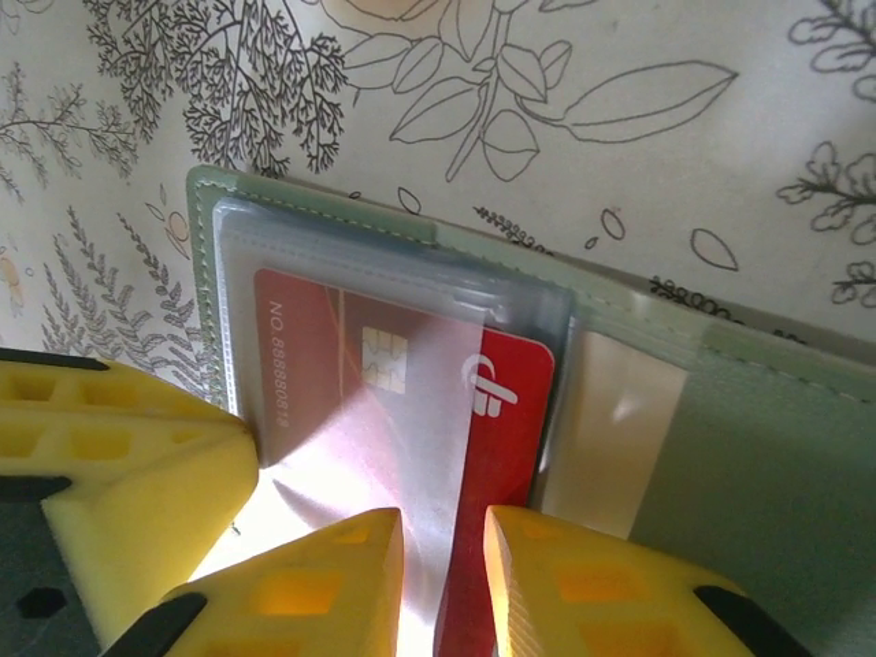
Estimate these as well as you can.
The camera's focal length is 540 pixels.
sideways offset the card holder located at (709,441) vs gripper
Right 35 millimeters
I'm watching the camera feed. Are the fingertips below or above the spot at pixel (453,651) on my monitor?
Above
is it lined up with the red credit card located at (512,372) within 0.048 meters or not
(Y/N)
Y
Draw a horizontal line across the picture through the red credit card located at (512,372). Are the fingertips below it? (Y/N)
Y
